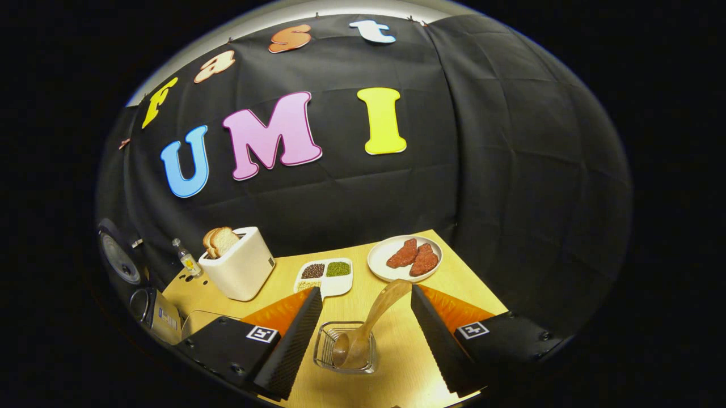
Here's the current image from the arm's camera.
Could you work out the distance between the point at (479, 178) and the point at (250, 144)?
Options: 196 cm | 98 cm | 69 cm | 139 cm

98 cm

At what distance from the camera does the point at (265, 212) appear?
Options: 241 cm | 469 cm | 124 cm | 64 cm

64 cm

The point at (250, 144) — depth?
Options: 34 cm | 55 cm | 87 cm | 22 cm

55 cm

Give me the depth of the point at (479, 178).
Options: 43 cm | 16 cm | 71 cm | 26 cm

71 cm

